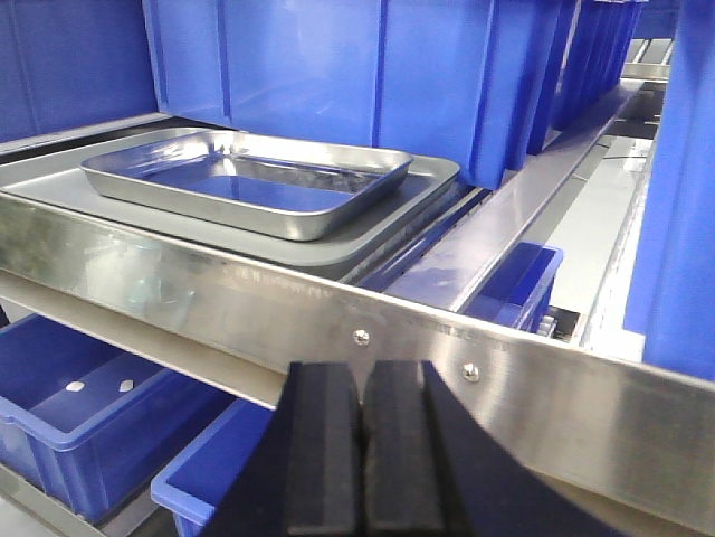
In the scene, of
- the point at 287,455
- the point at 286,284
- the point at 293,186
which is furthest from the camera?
the point at 293,186

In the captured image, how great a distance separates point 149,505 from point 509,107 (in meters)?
0.71

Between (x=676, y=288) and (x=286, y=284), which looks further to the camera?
(x=286, y=284)

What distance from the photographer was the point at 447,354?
24.8 centimetres

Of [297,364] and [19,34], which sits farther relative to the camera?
[19,34]

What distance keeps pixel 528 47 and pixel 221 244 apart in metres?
0.28

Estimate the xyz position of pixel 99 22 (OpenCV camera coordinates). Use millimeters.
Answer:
(-284, -253, 621)

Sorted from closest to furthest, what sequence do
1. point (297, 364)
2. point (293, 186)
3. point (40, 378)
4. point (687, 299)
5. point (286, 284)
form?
point (297, 364), point (687, 299), point (286, 284), point (293, 186), point (40, 378)

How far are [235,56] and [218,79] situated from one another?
1.60 inches

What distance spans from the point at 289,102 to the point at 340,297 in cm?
35.1

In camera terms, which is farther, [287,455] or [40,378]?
[40,378]

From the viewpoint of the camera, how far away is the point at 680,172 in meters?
0.20

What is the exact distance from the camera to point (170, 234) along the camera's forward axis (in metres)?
0.36

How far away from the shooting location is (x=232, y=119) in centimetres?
62.3

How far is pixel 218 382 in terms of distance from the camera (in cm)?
35.0

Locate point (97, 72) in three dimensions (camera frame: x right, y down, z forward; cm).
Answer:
(-29.1, -20.1, 63.1)

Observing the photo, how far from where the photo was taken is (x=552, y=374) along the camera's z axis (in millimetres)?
225

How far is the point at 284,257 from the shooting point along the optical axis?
0.33m

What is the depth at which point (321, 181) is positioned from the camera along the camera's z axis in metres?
0.50

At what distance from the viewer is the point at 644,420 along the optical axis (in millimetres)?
213

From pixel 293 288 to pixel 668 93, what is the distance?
183 millimetres

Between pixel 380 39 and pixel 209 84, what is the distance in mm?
231

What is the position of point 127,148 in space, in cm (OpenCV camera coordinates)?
(-20.2, -9.1, 49.5)
